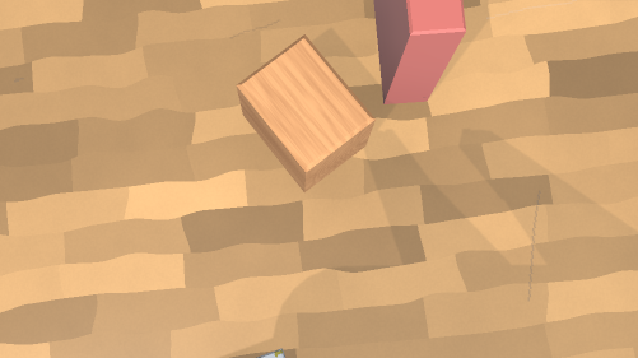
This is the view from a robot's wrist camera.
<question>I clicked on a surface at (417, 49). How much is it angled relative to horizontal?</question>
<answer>Roughly 90°.</answer>
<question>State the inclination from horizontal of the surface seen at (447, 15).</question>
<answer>Roughly 0°.</answer>
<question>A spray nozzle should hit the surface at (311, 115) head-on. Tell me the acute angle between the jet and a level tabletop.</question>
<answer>Roughly 90°.</answer>
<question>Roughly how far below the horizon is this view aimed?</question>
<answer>Roughly 78°.</answer>
